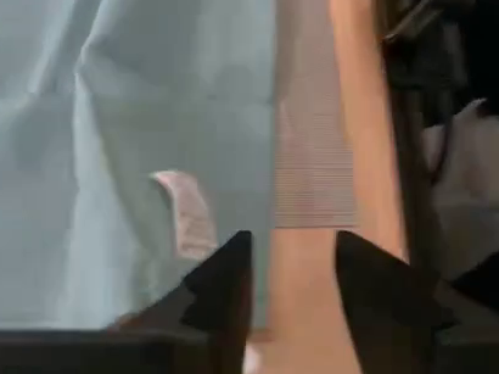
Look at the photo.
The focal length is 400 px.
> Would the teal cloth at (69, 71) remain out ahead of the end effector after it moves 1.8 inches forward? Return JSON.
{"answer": true}
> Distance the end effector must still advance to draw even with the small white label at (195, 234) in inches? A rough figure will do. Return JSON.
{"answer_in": 3}
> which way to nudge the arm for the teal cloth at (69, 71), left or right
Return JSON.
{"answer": "left"}
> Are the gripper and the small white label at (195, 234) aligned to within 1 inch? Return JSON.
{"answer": false}
